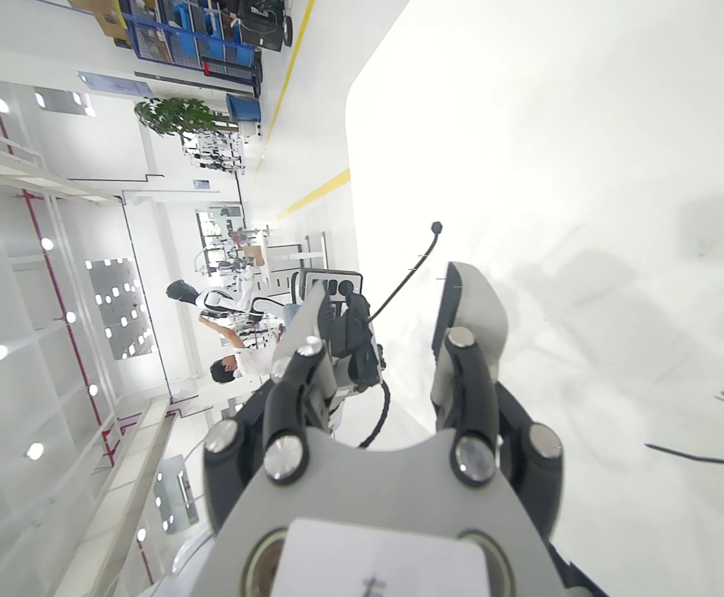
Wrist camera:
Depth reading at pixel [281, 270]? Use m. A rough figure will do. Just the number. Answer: 3.5
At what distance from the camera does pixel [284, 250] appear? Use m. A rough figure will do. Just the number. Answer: 3.5
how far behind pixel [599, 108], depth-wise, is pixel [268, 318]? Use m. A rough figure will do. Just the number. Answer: 3.0
